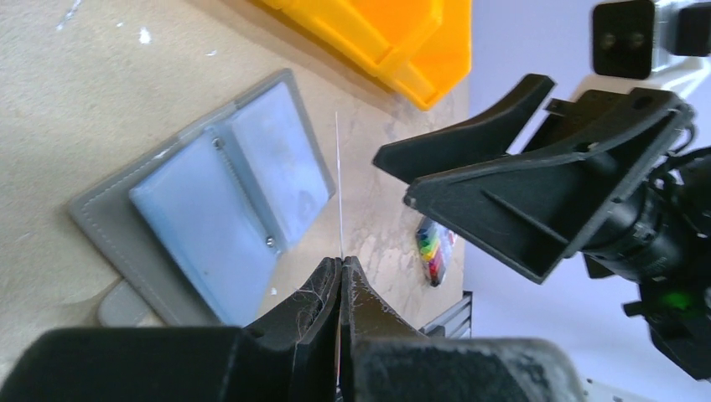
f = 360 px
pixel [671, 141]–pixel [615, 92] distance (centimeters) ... 5.9
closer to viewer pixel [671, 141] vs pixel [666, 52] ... pixel [671, 141]
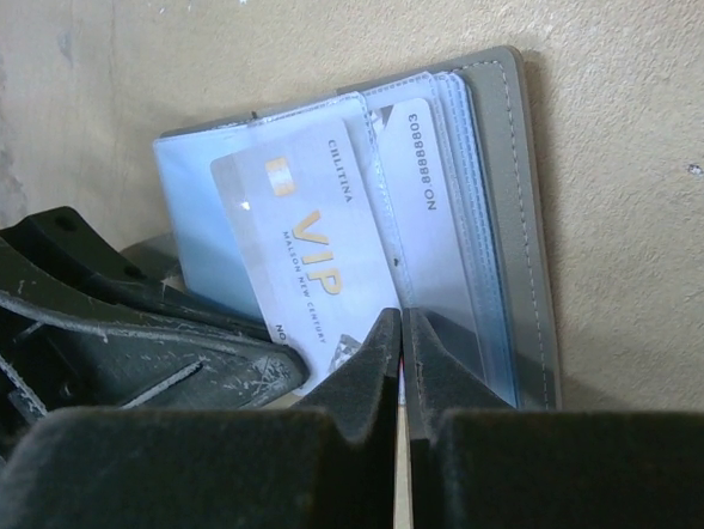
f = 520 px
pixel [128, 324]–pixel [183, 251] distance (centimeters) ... 4.3
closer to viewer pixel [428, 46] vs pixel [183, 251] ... pixel [428, 46]
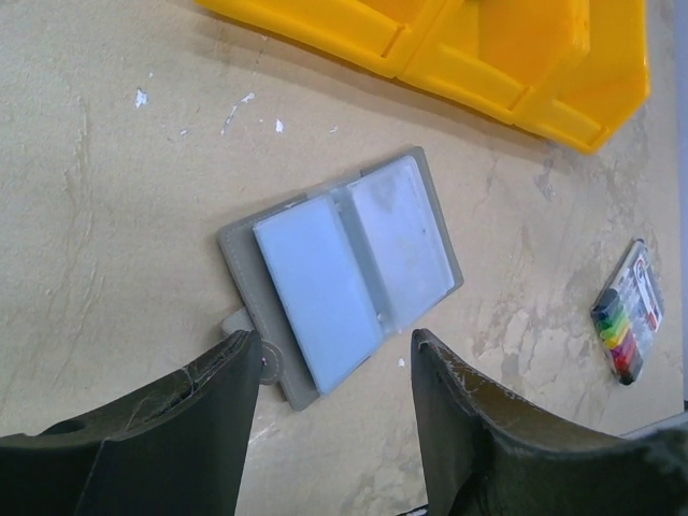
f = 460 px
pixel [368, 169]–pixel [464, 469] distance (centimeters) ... 23.1
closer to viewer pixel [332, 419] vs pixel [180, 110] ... pixel [180, 110]
